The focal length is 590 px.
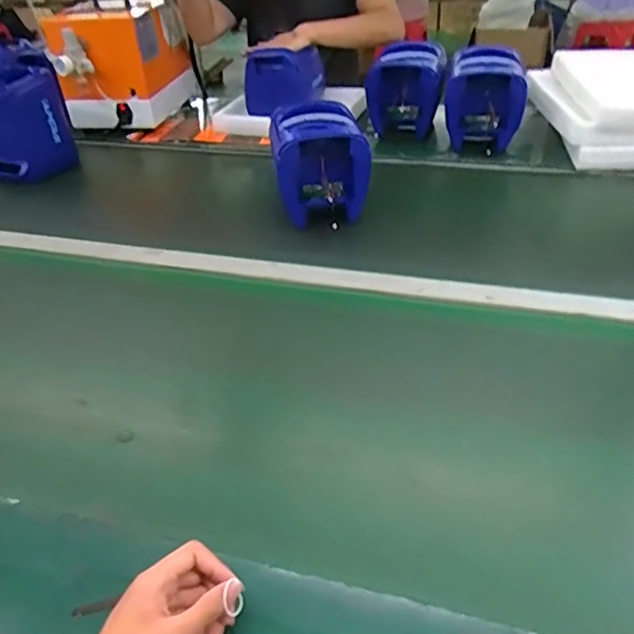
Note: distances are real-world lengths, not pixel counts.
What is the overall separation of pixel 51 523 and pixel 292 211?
73.0 cm

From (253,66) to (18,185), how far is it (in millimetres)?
702

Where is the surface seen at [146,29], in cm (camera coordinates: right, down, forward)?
(-51.1, -86.1, 181.0)

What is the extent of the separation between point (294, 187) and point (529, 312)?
19.89 inches

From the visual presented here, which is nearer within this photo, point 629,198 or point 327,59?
point 629,198

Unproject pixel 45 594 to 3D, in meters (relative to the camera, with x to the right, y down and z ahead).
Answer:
(-0.254, 0.261, 0.537)

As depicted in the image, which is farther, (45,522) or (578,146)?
(578,146)

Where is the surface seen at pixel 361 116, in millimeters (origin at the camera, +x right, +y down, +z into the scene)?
(121, -547, 1644)

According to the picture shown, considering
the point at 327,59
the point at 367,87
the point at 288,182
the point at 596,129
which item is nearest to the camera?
the point at 288,182

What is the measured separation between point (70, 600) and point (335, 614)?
0.247 m

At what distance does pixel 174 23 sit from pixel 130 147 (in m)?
0.441

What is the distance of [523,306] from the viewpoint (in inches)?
34.73

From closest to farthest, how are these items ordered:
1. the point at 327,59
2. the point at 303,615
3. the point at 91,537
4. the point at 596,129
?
the point at 303,615 → the point at 91,537 → the point at 596,129 → the point at 327,59

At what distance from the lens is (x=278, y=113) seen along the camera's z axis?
1.195 meters

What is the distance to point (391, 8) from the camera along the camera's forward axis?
1.784 meters

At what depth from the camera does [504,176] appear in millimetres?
1366

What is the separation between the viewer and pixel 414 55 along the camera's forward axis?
1.486 m

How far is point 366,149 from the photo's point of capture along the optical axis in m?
1.085

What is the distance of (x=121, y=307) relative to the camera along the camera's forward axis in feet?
4.033

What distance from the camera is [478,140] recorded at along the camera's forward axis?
4.755 ft

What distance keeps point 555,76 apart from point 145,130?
1087 mm

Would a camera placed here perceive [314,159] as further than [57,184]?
No

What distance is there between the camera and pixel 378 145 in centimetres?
155.4
